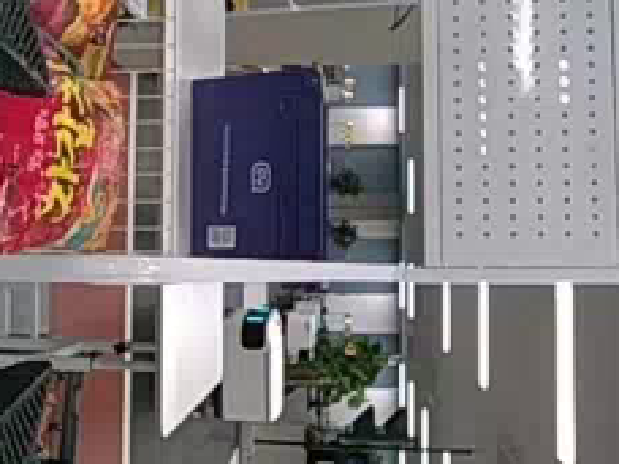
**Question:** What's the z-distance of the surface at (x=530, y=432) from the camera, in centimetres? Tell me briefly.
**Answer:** The surface at (x=530, y=432) appears at a camera distance of 477.8 centimetres.

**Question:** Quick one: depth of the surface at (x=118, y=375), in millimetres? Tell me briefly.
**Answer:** The camera sees the surface at (x=118, y=375) at a depth of 2188 millimetres.

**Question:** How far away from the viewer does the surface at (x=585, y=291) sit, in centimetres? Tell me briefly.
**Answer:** The surface at (x=585, y=291) lies at roughly 373.5 centimetres from the camera.

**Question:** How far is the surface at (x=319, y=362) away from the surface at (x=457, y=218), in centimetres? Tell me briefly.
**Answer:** The Euclidean distance from the surface at (x=319, y=362) to the surface at (x=457, y=218) measures 791.6 centimetres.

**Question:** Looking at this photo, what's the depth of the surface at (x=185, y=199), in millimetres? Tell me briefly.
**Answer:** From the viewpoint of this photo, the surface at (x=185, y=199) is 1404 millimetres away.

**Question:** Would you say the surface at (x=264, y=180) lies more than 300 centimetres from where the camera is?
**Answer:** no

